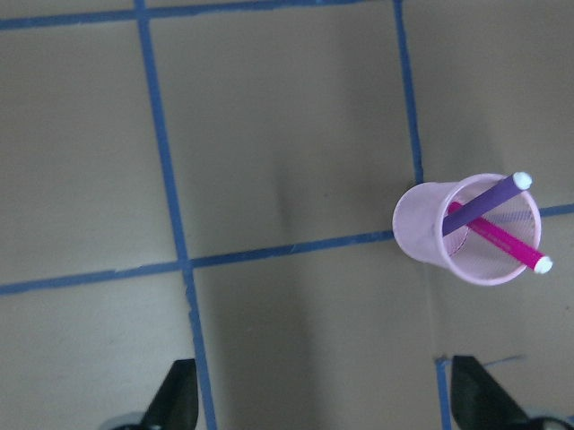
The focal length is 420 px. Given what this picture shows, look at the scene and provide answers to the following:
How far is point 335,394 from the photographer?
0.424 metres

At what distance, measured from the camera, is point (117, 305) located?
0.391 metres

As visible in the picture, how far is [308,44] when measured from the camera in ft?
1.325

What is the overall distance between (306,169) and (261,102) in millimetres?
78

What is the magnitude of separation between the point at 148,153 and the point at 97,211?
0.234 ft

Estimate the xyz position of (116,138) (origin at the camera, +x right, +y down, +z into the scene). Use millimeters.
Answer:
(-160, -72, 384)

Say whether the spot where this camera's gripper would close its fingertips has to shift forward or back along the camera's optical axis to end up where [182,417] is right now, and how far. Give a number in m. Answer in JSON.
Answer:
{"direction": "back", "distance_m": 0.035}

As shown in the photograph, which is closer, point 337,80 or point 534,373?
point 337,80

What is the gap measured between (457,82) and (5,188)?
0.445 m

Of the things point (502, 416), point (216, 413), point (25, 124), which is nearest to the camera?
point (502, 416)

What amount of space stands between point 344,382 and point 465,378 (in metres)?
0.313

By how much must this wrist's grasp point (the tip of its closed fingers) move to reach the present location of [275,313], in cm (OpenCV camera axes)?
(-2.6, 3.9, 25.1)

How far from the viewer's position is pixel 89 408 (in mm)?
393

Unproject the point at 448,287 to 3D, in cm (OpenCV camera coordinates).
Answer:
(16.6, 7.4, 43.4)

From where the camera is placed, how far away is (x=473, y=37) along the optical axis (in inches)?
16.77

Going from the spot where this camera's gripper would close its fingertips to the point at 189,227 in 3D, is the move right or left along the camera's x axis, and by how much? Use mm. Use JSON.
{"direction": "left", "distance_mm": 107}

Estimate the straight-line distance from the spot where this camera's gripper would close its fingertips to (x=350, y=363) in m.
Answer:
0.284

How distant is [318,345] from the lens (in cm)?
41.9

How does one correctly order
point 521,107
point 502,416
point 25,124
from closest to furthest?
1. point 502,416
2. point 25,124
3. point 521,107

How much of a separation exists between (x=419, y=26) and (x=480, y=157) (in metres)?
0.147

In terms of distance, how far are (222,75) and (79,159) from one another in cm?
15.3

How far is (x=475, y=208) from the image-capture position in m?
0.345

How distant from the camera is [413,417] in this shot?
1.432 feet

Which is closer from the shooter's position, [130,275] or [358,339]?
[130,275]

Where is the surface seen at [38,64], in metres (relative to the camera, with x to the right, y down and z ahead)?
(-0.226, -0.137, 0.372)

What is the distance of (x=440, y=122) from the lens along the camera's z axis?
42.5 cm

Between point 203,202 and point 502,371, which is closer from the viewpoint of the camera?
point 203,202
